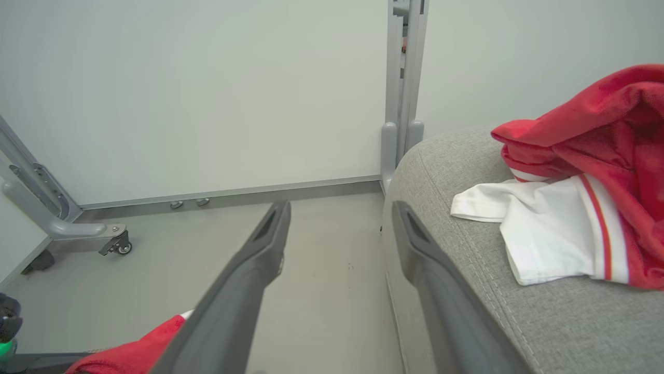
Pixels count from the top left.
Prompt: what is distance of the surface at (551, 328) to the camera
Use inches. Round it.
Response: 6 inches from the camera.

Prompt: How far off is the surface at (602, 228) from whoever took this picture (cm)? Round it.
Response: Maybe 15 centimetres.

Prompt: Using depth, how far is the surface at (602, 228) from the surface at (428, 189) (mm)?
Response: My estimate is 146 millimetres.

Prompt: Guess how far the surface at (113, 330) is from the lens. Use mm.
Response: The surface at (113, 330) sits about 493 millimetres away.

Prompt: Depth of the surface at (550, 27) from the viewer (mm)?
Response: 495 millimetres from the camera.

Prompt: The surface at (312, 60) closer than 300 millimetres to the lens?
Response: no

